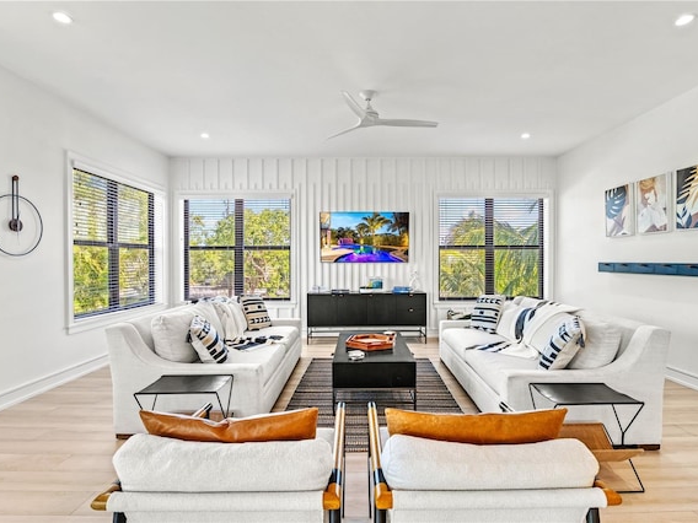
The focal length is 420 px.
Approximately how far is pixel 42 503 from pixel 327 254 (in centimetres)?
484

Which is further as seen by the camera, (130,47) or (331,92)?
(331,92)

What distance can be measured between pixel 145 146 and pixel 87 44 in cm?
293

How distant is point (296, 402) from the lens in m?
3.58

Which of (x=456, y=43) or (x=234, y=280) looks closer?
(x=456, y=43)

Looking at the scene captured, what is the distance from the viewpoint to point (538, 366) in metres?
2.99

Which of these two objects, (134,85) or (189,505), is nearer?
(189,505)

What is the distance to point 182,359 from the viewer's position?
3.14 m

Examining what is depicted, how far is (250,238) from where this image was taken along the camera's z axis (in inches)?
269

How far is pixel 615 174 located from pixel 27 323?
6.50 metres

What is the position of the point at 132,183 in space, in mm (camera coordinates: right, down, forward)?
(-2879, -1036, 5640)

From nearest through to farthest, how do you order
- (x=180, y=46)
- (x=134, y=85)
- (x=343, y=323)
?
(x=180, y=46) → (x=134, y=85) → (x=343, y=323)

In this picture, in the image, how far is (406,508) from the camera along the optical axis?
3.79 ft

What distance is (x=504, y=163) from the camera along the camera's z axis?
6598mm

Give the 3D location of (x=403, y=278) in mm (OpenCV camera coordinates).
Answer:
(872, 265, 6643)

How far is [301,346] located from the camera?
213 inches

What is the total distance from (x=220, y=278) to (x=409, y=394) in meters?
4.22

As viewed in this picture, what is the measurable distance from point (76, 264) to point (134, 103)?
6.07 ft

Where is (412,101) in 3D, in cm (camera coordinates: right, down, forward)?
(64, -161, 421)

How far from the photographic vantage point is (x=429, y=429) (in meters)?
1.29

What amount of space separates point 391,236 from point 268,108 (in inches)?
114

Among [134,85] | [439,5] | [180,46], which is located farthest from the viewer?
[134,85]

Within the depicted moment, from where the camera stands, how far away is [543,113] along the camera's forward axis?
4577 millimetres
